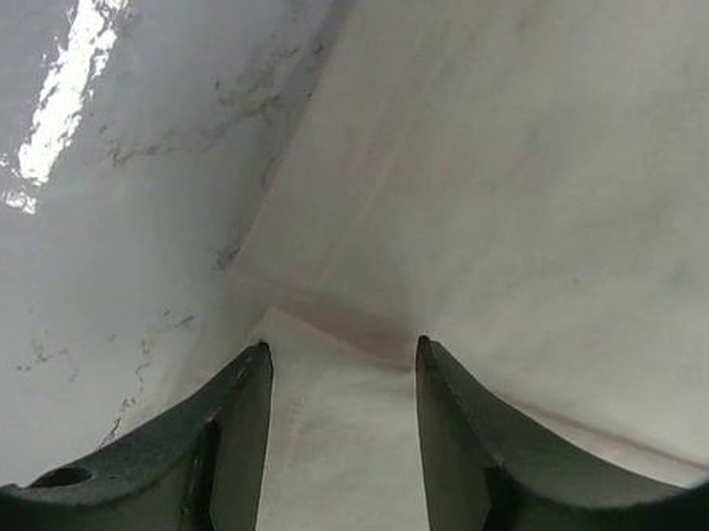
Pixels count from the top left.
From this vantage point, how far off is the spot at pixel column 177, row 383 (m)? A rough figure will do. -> 0.15 meters
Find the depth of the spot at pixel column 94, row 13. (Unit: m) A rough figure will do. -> 0.11 meters
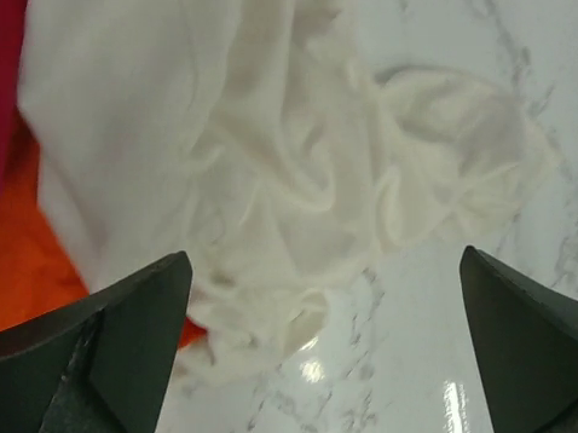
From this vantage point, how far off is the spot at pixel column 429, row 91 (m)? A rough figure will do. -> 0.35 meters
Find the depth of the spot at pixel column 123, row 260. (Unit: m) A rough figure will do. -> 0.21 meters
